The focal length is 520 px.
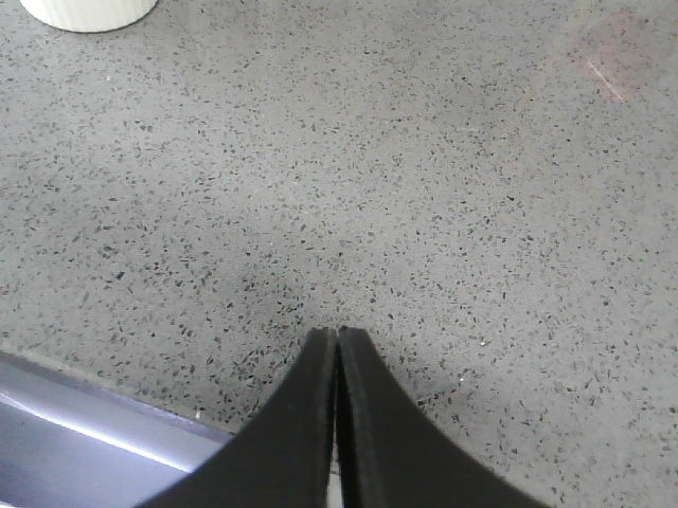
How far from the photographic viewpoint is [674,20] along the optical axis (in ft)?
1.209

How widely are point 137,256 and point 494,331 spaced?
0.524 ft

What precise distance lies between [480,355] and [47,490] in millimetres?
172

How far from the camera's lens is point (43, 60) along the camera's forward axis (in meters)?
0.271

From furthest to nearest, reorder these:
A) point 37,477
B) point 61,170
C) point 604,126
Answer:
point 604,126 > point 61,170 > point 37,477

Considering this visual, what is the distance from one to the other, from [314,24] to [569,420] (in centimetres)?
25.0

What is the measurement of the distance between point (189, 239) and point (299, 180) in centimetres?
6.1

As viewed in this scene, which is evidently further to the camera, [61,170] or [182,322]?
[61,170]

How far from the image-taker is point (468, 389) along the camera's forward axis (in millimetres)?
217

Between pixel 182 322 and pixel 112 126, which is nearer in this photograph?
pixel 182 322

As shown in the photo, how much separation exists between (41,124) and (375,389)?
0.237 m

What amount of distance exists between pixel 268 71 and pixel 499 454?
8.71 inches

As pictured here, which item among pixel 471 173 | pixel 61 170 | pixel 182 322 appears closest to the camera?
pixel 182 322

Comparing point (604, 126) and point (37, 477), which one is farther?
point (604, 126)

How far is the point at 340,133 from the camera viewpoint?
0.906 ft

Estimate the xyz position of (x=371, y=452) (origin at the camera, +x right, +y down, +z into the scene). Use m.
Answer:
(0.005, 0.028, 0.068)

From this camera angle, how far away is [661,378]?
0.232m

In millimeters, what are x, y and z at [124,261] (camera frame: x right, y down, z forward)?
(-91, 9, 225)

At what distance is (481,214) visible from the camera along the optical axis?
0.263 metres

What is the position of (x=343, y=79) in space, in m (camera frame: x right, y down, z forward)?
(0.005, -0.091, 0.295)

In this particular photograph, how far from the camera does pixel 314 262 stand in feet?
0.777

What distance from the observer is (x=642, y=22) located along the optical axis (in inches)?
14.23

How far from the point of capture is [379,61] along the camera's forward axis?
30.6 cm
